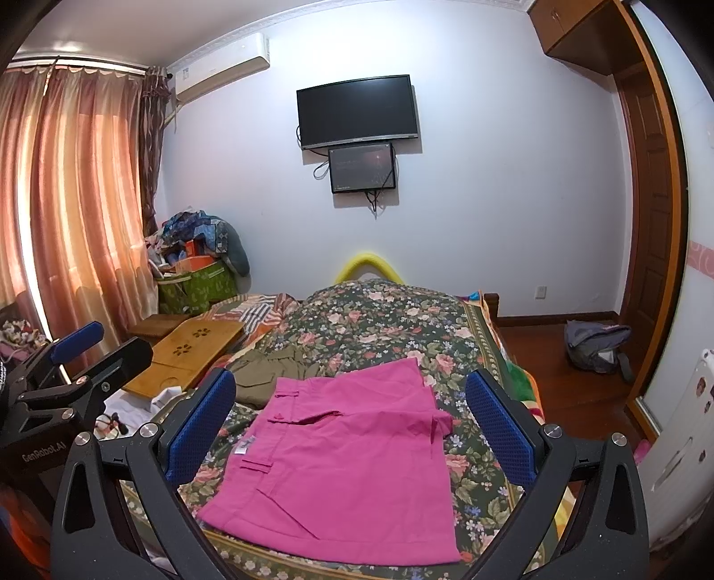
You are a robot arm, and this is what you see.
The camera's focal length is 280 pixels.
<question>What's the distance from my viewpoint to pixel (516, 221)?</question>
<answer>152.4 cm.</answer>
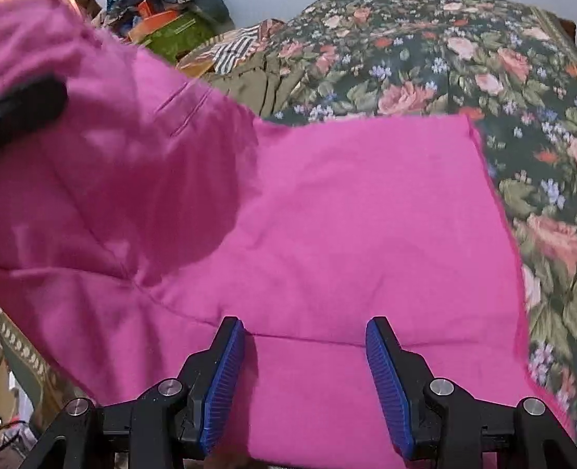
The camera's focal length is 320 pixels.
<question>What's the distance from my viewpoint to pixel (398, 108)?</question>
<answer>31.7 cm.</answer>
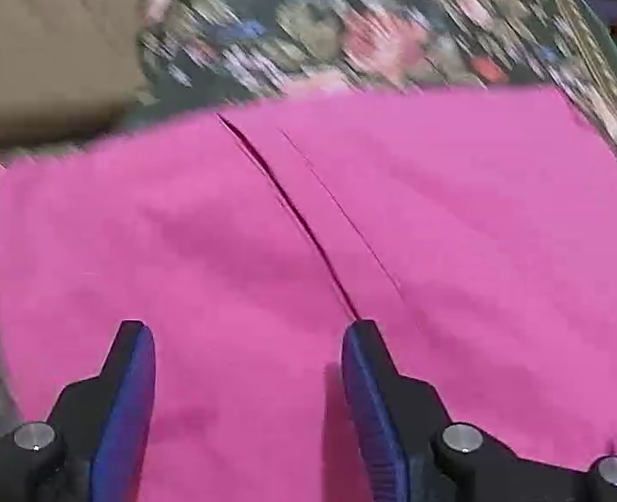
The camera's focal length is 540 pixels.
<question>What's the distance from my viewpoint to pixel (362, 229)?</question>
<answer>17.5 cm.</answer>
